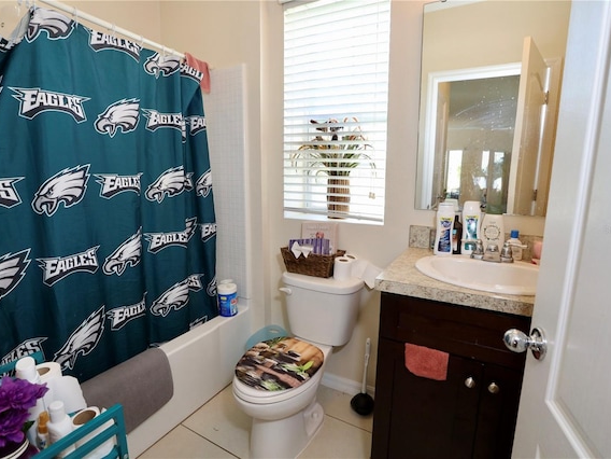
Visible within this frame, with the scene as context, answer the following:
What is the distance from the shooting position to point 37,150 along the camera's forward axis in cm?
129

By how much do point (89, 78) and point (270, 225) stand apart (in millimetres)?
1122

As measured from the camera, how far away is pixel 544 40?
137cm

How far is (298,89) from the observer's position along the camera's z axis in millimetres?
1897

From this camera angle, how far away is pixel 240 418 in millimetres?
1805

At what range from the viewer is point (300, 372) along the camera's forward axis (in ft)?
4.80

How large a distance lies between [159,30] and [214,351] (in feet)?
6.44

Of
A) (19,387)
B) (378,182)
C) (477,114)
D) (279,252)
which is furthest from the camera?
(279,252)

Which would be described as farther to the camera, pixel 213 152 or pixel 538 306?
pixel 213 152

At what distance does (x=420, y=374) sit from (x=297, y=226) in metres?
1.03

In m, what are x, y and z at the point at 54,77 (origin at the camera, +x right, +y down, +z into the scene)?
(-0.94, -0.57, 1.30)

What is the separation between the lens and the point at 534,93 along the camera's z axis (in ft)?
4.60

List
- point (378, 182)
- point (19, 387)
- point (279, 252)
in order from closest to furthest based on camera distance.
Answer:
1. point (19, 387)
2. point (378, 182)
3. point (279, 252)

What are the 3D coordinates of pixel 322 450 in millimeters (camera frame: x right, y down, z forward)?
(75, 1011, 1616)

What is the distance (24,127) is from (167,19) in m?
1.27

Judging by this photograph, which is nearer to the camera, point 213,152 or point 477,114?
point 477,114

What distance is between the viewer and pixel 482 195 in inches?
60.9

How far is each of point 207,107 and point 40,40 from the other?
2.92ft

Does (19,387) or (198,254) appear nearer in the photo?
(19,387)

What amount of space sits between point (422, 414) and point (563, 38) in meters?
1.48

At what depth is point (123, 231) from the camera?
160cm

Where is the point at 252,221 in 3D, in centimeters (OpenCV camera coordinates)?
(-31, -5, 204)

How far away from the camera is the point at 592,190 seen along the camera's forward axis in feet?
1.95
